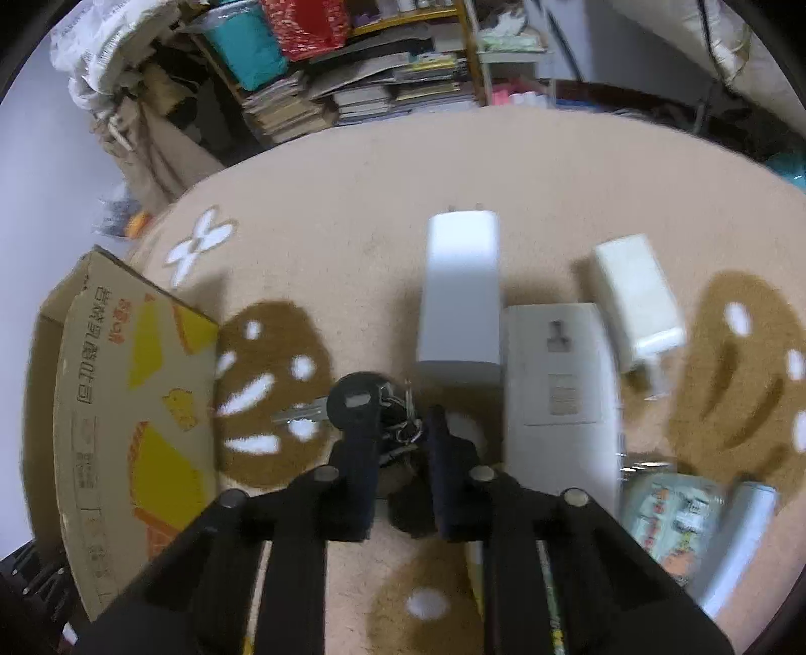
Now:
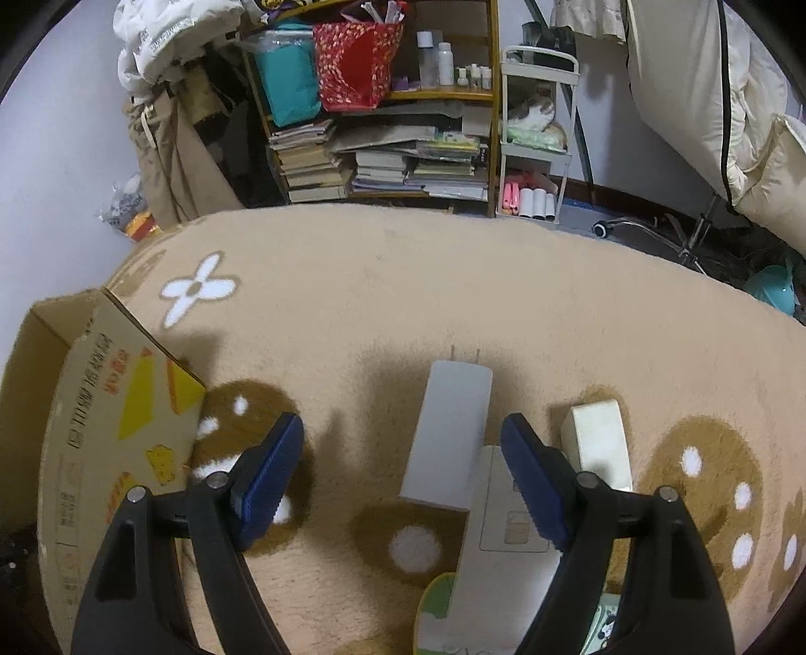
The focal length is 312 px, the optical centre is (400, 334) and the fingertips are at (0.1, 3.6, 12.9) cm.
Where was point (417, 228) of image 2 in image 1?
[400, 129]
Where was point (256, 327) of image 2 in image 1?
[256, 254]
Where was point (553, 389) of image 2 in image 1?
[566, 246]
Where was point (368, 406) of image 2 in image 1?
[378, 293]
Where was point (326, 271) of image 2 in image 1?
[313, 185]
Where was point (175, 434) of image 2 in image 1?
[192, 376]
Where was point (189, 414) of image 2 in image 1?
[204, 354]
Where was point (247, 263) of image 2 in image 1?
[240, 205]
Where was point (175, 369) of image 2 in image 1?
[182, 311]
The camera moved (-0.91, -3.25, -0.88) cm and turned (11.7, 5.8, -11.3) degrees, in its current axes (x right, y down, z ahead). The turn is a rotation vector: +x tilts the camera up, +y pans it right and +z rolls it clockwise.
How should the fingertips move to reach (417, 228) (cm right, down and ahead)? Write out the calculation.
In image 1: (400, 129)
Lens distortion: too large to triangulate
Estimated depth ~ 26.3 cm
Right of the camera ~ 1.5 cm
Down from the camera ~ -9.4 cm
Offset = (right, down, depth) - fingertips = (1.5, -9.4, 26.3) - (0.1, 3.6, 12.9) = (1.4, -13.0, 13.4) cm
Would closing now pinch that exact spot? no
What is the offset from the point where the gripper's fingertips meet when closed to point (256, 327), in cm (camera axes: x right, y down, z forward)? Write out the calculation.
In image 1: (256, 254)
Lens distortion: too large to triangulate
Estimated depth ~ 21.0 cm
Right of the camera ~ -10.5 cm
Down from the camera ~ -0.5 cm
Offset = (right, down, depth) - fingertips = (-10.5, -0.5, 21.0) - (0.1, 3.6, 12.9) = (-10.6, -4.1, 8.1) cm
Would closing now pinch that exact spot? no
